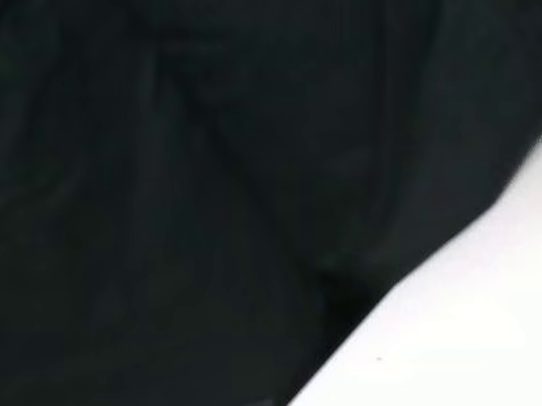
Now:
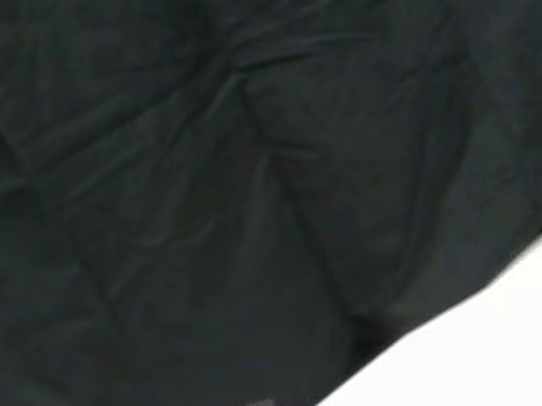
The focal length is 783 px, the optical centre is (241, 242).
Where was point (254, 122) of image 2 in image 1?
[123, 3]
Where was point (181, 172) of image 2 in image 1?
[10, 92]
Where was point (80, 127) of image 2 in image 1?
out of view
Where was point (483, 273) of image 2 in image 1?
[487, 185]
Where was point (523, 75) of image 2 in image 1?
out of view
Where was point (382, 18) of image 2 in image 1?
out of view
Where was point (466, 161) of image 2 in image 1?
[445, 29]
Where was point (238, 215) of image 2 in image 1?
[122, 151]
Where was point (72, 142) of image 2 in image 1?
out of view
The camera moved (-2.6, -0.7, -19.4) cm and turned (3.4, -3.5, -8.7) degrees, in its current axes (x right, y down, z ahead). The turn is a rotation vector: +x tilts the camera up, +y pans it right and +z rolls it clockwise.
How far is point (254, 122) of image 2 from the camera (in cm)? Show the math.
Same point in image 1: (123, 3)
Lens distortion: small
Corrected for the turn = (123, 3) rotated by (-3.4, 3.5, 8.7) degrees = (206, 43)
Disparity in y = 43 - 122 = -79 px
Pixels from centre = 43 - 242 = -199 px
Depth = (focal length × move down - pixels from centre × move ahead) / disparity = (783 × (-0.7) - (-199) × (-19.4)) / (-79) = (-548.1 - 3860.6) / (-79) = -4408.7 / (-79) = 55.8 cm
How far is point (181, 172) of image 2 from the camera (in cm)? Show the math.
Same point in image 1: (10, 92)
Lens distortion: small
Corrected for the turn = (10, 92) rotated by (-3.4, 3.5, 8.7) degrees = (84, 113)
Disparity in x = 84 - 181 = -97 px
Pixels from centre = 84 - 241 = -157 px
Depth = (focal length × move right - pixels from centre × move ahead) / disparity = (783 × (-2.6) - (-157) × (-19.4)) / (-97) = (-2035.8 - 3045.8) / (-97) = -5081.6 / (-97) = 52.4 cm
